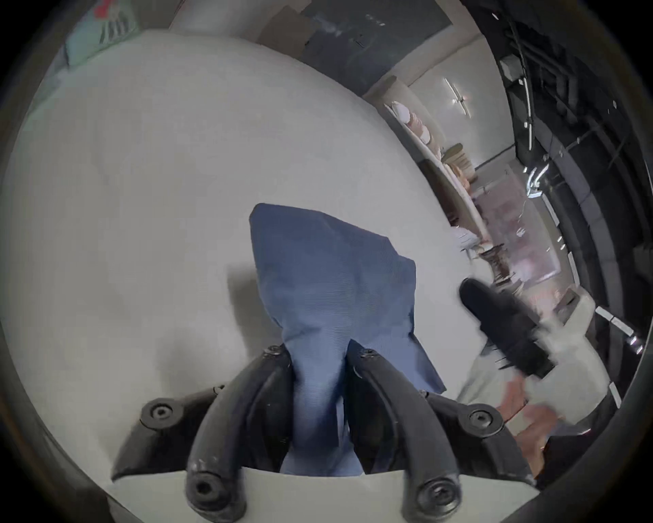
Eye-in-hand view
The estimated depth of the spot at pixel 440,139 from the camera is 109.8 in.
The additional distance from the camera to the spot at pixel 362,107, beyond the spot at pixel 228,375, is 25.3 in.
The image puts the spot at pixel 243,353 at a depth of 4.8 in.
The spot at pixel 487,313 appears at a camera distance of 5.2 in.
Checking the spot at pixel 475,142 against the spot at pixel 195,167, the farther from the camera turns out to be the spot at pixel 475,142.
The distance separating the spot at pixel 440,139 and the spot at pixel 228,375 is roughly 166.2 in.
